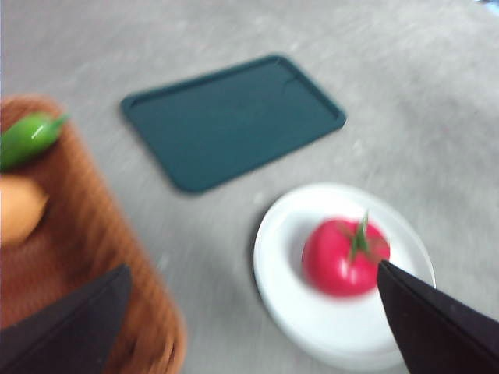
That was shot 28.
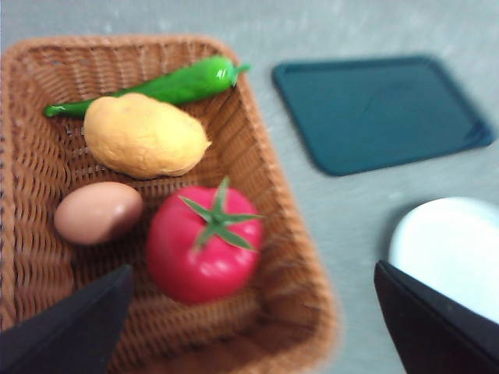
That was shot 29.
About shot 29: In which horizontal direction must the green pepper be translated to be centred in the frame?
right

